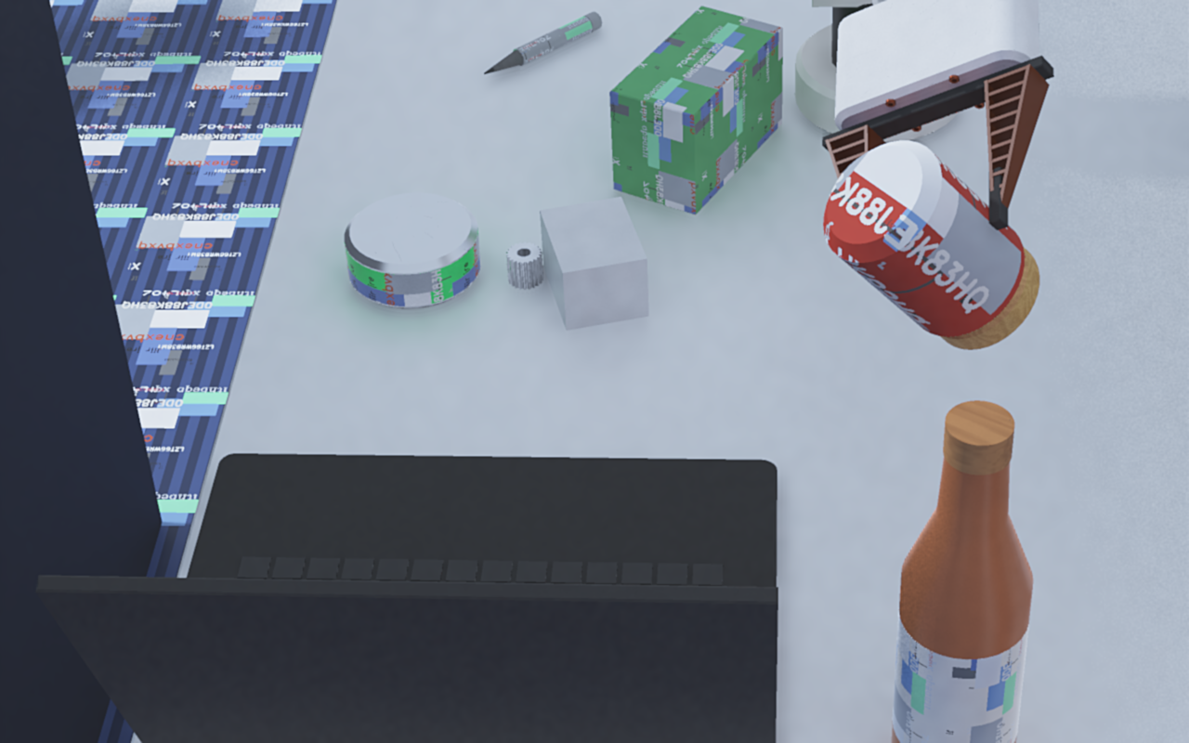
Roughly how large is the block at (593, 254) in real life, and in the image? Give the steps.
Real size ≈ 8.0 cm
Edge pixels: (585, 202), (605, 323)
Size in the image = √((605 - 585)² + (323 - 202)²) = 123 px
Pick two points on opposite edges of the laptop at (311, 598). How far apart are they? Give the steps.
Real size ≈ 32.1 cm
Edge pixels: (40, 598), (777, 598)
Size in the image = 777 - 40 = 737 px
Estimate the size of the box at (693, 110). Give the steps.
Real size ≈ 15.2 cm
Edge pixels: (618, 190), (774, 25)
Size in the image = √((774 - 618)² + (190 - 25)²) = 227 px
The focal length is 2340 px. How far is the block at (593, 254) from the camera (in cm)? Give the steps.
Depth = focal length · real size / size in the image = 2340 · 8.0 / 123 = 152.2 cm
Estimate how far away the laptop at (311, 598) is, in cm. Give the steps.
Depth = focal length · real size / size in the image = 2340 · 32.1 / 737 = 101.9 cm
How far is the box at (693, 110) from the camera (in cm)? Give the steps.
Depth = focal length · real size / size in the image = 2340 · 15.2 / 227 = 156.7 cm
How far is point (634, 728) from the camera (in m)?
1.14
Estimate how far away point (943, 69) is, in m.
1.07
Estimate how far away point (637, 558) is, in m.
1.27
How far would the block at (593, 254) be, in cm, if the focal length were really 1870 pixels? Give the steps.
Depth = focal length · real size / size in the image = 1870 · 8.0 / 123 = 121.6 cm
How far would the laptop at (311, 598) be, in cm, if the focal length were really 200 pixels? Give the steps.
Depth = focal length · real size / size in the image = 200 · 32.1 / 737 = 8.7 cm
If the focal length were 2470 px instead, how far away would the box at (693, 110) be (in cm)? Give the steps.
Depth = focal length · real size / size in the image = 2470 · 15.2 / 227 = 165.4 cm
